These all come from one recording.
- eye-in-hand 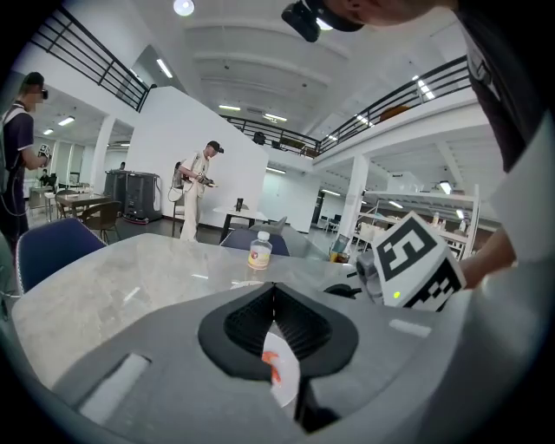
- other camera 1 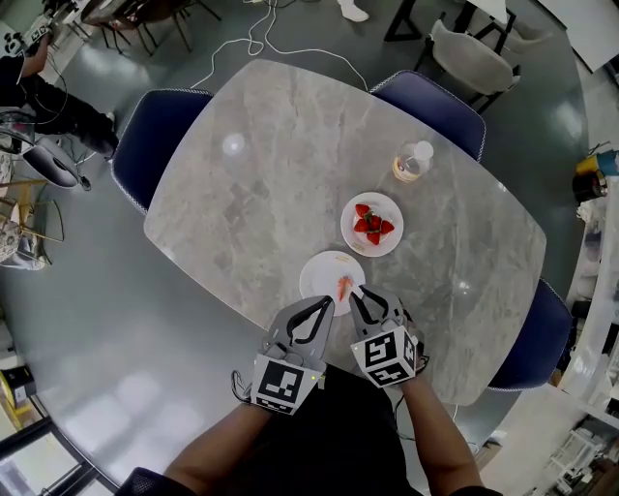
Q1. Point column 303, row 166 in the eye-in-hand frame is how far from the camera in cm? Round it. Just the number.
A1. 450

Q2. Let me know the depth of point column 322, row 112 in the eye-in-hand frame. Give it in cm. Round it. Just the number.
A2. 460

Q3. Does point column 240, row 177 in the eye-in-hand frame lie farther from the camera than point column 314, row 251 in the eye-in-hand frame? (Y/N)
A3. N

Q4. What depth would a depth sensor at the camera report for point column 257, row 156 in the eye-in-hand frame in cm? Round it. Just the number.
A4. 291

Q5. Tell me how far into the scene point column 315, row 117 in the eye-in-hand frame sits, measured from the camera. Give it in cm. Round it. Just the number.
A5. 516

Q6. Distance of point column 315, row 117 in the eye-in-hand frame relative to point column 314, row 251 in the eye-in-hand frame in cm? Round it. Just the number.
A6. 606

